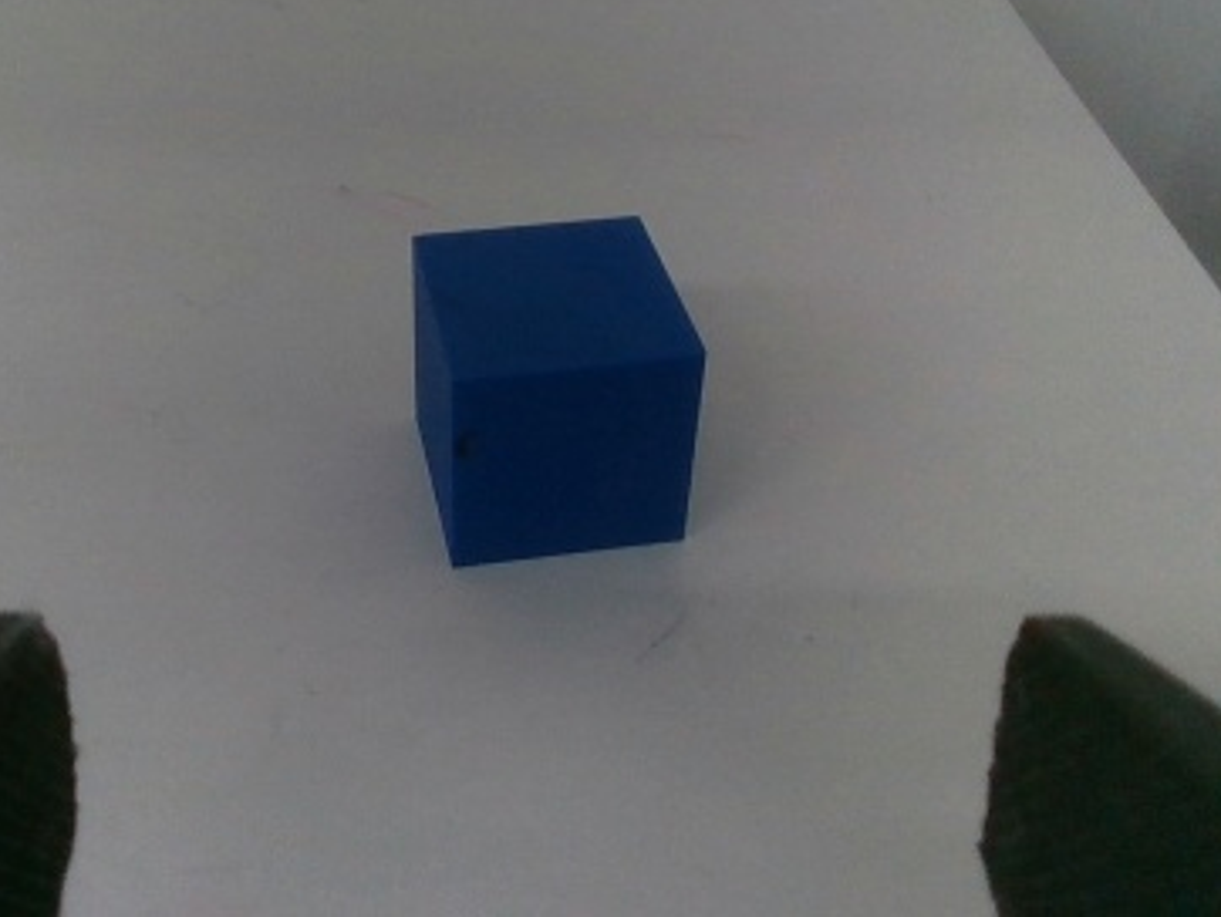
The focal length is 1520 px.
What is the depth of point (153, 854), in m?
0.256
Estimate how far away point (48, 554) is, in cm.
31.5
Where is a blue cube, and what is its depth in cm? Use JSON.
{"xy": [551, 389], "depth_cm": 28.7}
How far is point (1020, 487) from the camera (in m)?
0.331
